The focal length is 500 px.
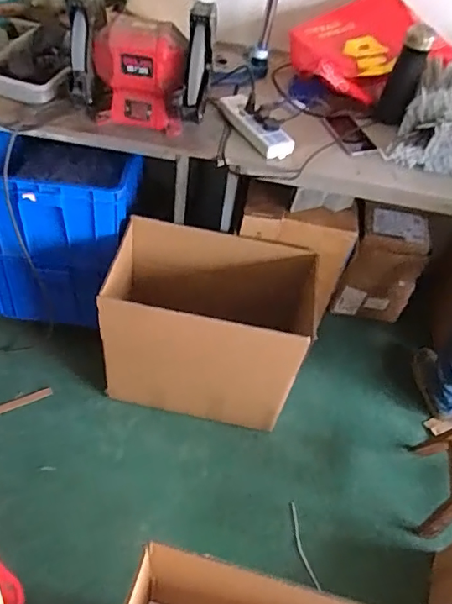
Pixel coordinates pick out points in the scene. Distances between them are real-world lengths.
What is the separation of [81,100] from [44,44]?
304 mm

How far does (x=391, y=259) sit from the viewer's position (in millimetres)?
1585

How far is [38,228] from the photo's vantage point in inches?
49.88

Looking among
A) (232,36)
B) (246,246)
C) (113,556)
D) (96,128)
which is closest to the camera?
(113,556)

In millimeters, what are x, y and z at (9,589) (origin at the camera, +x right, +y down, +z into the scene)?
(-482, 639, 963)

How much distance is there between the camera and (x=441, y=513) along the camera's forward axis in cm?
123.1

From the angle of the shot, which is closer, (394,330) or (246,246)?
(246,246)

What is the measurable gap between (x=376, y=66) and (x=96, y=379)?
1071mm

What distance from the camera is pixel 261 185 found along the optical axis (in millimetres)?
1280

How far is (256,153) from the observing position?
1.212 meters

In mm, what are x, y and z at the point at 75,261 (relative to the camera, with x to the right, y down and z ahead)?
(-407, -91, 1327)

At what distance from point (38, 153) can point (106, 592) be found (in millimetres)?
1093

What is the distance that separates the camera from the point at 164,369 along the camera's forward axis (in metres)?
1.292

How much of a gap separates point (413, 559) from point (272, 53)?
138.2cm

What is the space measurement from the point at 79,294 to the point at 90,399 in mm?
311

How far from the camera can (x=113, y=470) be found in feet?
4.158

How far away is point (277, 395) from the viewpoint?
1.312 m

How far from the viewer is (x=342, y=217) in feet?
4.431

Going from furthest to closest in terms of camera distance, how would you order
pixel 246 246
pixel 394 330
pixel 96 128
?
pixel 394 330 > pixel 246 246 > pixel 96 128

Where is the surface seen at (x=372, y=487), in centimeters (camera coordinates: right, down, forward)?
(40.7, 53.4, 136.7)

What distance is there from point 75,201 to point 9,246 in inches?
9.80

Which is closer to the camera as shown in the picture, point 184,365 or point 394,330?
point 184,365

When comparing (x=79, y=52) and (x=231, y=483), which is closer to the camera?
(x=79, y=52)
